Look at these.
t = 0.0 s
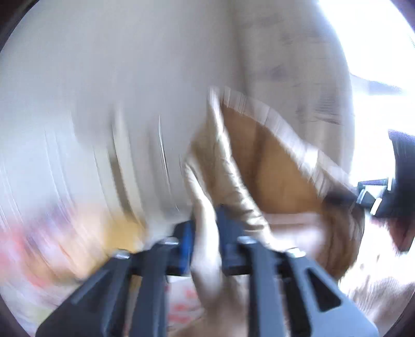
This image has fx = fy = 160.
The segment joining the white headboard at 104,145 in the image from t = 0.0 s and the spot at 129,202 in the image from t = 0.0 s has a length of thirteen inches.
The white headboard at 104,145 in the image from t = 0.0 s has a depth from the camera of twenty-eight inches.
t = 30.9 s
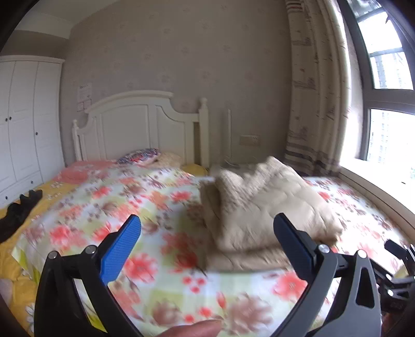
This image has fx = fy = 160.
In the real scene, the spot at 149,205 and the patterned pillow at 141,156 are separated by twenty-eight inches, point to point.
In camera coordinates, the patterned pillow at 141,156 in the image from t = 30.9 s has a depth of forty-two inches.
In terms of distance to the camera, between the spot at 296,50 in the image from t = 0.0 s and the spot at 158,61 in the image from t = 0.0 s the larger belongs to the spot at 158,61 in the image from t = 0.0 s.
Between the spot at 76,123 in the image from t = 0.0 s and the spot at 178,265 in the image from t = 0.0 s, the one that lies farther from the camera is the spot at 76,123 in the image from t = 0.0 s.
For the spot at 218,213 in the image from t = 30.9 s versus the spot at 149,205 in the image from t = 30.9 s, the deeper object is the spot at 149,205 in the image from t = 30.9 s.
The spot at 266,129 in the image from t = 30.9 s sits forty-nine inches from the camera.
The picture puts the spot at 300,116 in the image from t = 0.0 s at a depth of twenty-three inches.
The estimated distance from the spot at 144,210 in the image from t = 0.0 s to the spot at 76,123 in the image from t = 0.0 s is twenty-four inches.
